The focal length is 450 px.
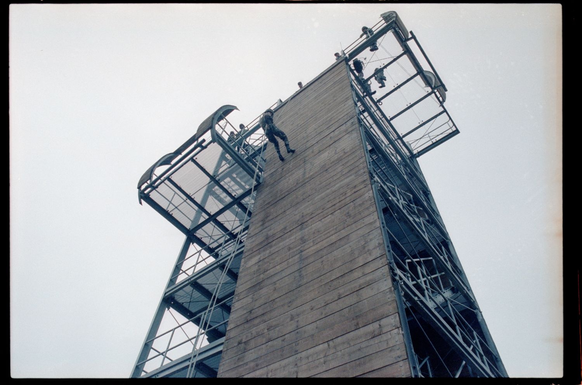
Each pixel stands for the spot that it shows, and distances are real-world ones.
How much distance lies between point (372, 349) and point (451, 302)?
5.97 metres

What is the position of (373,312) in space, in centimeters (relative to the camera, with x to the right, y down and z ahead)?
(125, 182, 682)

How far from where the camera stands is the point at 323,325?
7.29 m

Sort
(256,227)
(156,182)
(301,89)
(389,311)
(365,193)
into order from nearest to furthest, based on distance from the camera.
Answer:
(389,311)
(365,193)
(256,227)
(156,182)
(301,89)

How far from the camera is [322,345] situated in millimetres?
7016

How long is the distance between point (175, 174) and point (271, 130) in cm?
347

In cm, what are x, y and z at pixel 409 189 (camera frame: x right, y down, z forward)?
(376, -11, 1434)

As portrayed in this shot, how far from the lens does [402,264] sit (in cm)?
809

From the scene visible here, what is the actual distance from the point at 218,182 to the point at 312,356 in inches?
334

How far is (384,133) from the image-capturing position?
15.8 meters

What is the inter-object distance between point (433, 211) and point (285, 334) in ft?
29.7

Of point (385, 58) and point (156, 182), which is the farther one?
point (385, 58)

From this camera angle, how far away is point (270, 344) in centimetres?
786

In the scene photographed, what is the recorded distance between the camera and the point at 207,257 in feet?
47.9

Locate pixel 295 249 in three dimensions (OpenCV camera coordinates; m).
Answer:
(0.09, 1.20, 9.38)

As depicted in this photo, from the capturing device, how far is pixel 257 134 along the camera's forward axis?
746 inches

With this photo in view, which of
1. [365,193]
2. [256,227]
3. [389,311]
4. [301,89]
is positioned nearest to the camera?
[389,311]

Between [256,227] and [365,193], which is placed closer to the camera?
[365,193]

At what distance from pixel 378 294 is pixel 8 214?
16.9 feet

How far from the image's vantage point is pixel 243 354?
8203 millimetres

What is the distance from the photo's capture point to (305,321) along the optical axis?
763 centimetres

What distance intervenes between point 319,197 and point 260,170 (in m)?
4.68

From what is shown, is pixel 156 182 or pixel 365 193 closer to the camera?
pixel 365 193
